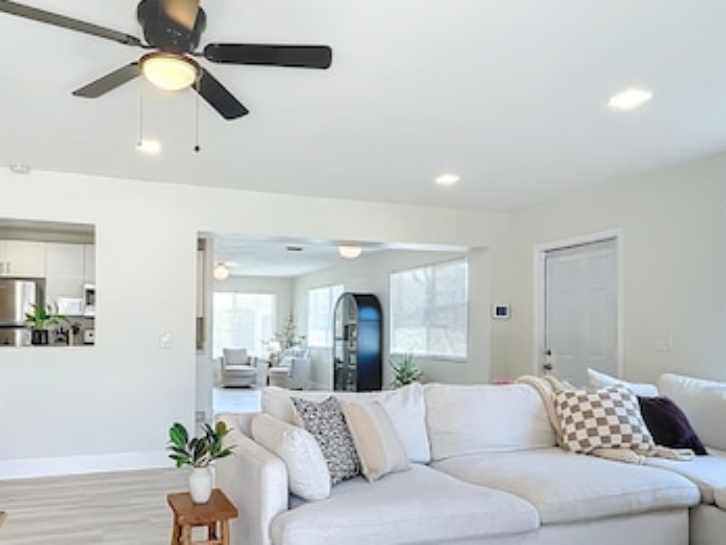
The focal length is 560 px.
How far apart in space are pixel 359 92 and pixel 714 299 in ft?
9.94

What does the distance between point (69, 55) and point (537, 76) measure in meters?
2.25

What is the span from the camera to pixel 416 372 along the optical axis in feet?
22.8

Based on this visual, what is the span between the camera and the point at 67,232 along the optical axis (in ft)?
17.1

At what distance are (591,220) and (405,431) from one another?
313cm

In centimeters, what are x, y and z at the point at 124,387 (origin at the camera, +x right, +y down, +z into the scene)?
(-206, 99, 444)

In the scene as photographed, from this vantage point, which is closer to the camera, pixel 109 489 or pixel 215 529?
pixel 215 529

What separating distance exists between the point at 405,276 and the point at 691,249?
4052mm

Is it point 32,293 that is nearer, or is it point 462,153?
point 462,153

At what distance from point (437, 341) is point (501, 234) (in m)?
1.70

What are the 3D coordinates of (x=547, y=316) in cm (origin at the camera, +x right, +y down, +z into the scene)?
(177, 47, 579)

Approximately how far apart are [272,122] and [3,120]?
1640 millimetres

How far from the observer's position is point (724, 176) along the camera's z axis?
14.4ft

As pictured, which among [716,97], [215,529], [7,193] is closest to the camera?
[215,529]

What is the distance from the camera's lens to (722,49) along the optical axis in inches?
112

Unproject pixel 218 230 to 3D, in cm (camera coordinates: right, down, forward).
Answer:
(-134, -36, 494)

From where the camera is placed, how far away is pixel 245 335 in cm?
1279

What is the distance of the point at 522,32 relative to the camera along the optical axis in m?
2.58

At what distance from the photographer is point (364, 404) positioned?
9.48 ft

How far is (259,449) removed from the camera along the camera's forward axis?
2456mm

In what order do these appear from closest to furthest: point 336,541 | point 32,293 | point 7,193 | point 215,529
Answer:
point 336,541 < point 215,529 < point 7,193 < point 32,293

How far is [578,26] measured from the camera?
8.38 ft
